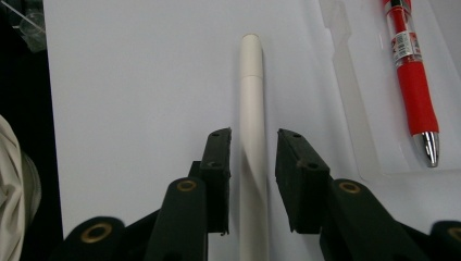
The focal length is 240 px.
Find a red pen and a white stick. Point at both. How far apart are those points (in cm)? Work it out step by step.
Red pen: pixel (423, 125), depth ≈ 11.5 cm
White stick: pixel (253, 171), depth ≈ 11.4 cm
Gap across the image ≈ 8.6 cm
Depth gap = 11.5 - 11.4 = 0.1 cm
Distance = sqrt(gap across the image^2 + depth gap^2) = sqrt(8.6^2 + 0.1^2) = 8.6 cm
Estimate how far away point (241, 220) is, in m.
0.109
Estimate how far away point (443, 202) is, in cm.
11.3
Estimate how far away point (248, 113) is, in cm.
12.2
